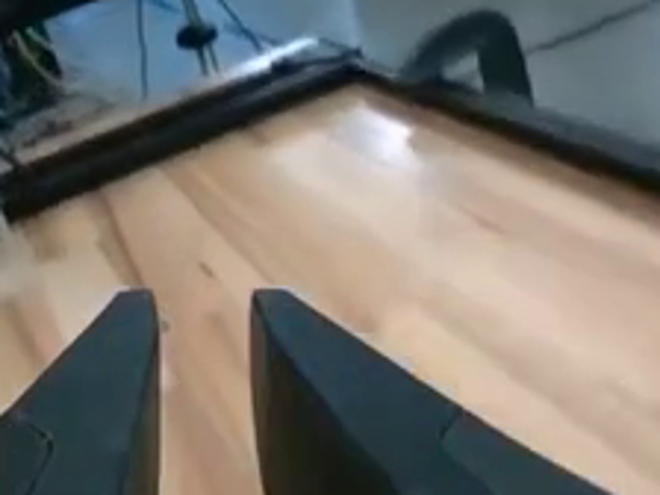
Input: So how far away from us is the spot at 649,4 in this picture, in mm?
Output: Somewhere near 3352 mm.
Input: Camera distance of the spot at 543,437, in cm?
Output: Roughly 37.9 cm.
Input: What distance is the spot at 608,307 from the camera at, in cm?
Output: Close to 44.2 cm.
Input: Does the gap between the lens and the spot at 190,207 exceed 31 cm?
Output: Yes.
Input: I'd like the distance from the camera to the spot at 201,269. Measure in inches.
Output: 22.2 in, roughly.
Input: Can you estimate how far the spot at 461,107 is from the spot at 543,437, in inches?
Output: approx 12.8 in
